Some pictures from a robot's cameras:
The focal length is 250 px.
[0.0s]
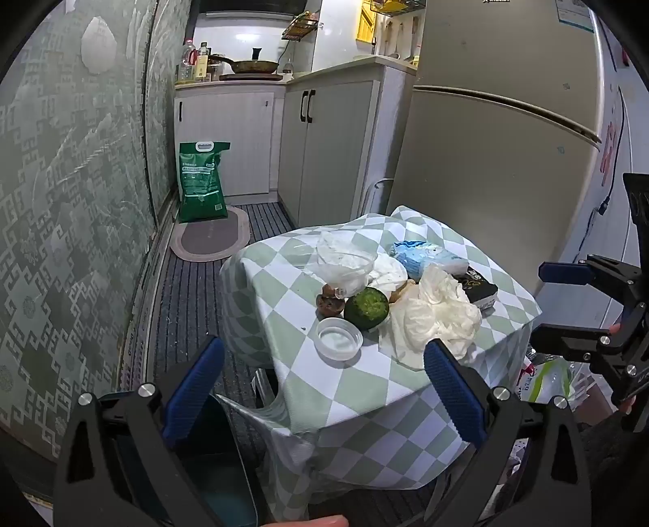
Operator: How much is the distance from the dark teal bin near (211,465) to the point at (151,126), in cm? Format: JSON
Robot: {"answer_cm": 117.6}
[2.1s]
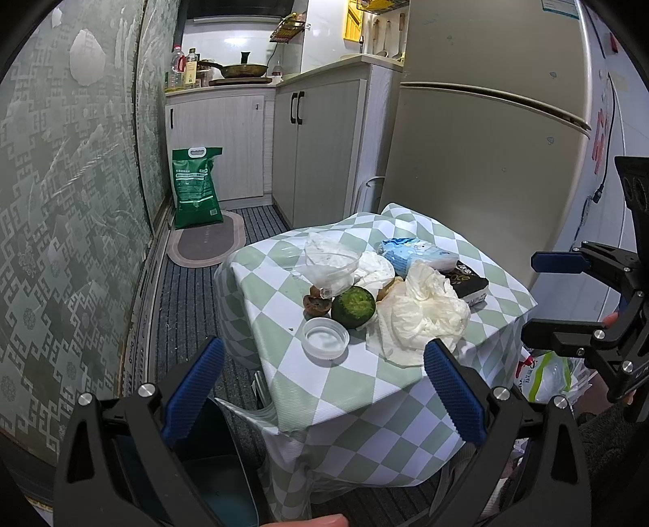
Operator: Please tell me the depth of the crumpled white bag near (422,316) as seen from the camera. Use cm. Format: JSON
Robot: {"answer_cm": 16.1}
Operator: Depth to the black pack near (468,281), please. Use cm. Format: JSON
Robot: {"answer_cm": 18.9}
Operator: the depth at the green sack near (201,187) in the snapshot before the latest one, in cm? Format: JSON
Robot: {"answer_cm": 109.8}
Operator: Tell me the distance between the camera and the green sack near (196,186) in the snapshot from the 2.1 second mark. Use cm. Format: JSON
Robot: {"answer_cm": 109.4}
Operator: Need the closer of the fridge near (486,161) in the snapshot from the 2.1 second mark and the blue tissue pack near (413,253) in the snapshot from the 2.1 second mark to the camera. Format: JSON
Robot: {"answer": "blue tissue pack"}
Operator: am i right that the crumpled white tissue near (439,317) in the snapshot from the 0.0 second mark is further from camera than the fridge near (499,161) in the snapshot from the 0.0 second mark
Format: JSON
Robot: {"answer": false}
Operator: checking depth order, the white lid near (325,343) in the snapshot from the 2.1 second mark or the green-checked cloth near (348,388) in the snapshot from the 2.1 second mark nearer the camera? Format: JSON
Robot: {"answer": "green-checked cloth"}
